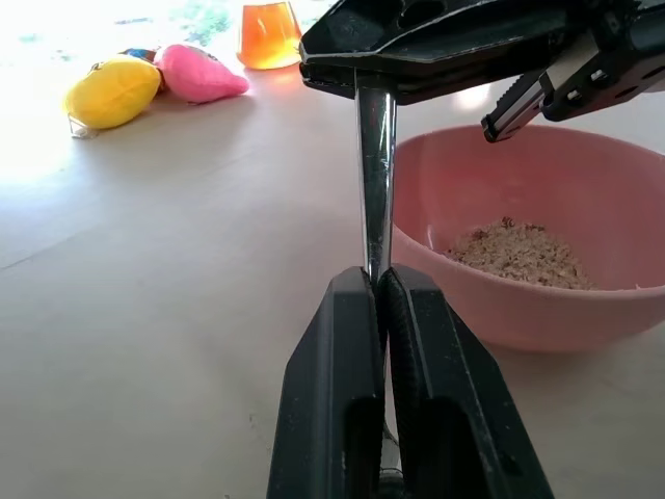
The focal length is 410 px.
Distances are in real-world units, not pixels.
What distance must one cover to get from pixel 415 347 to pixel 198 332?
0.503 feet

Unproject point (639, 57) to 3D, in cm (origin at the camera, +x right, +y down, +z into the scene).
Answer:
(7.5, -4.7, 10.0)

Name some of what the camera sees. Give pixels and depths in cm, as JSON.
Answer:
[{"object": "shiny silver metal spoon", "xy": [376, 156], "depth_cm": 10.4}]

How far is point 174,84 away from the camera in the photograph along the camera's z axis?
1.472ft

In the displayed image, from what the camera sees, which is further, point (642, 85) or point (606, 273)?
point (606, 273)

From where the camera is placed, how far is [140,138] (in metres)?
0.40

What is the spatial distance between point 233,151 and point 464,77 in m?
0.28

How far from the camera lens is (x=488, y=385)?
63 mm

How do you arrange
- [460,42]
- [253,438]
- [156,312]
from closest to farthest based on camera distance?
[460,42] → [253,438] → [156,312]

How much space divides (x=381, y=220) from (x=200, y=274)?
0.16 m

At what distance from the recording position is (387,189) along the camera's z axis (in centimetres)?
10.3

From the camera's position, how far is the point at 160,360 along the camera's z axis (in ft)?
0.60

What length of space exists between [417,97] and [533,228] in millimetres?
135

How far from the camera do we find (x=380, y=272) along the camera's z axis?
0.321ft

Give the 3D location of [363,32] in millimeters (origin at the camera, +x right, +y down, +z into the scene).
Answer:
(8, -57, 107)

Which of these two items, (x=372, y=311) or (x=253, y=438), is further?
(x=253, y=438)

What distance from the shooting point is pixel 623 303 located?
0.12 m

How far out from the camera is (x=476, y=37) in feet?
0.34
